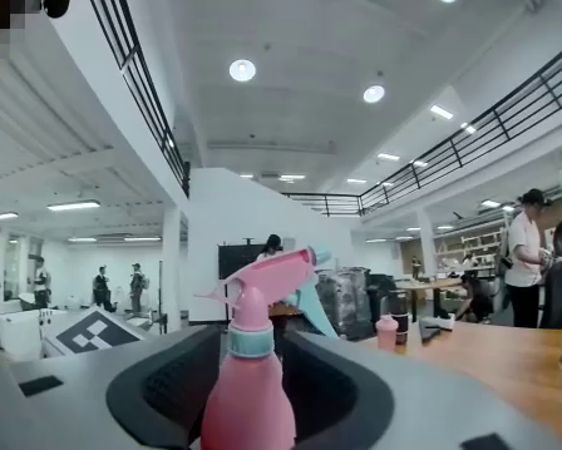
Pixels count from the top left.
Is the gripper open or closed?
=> Partly open, around the bottle
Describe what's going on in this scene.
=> A gripper is at a pink spray bottle in the foreground, with a wooden table off to the right. Behind it is a large, bright white workspace with an upper level lined by black railings. Several people are standing or working in the background.
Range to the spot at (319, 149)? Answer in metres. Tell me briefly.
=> I'd estimate 5.26 m.
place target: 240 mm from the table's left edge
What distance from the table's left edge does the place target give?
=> 240 mm
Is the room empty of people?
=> No, several people are standing or working around the room.
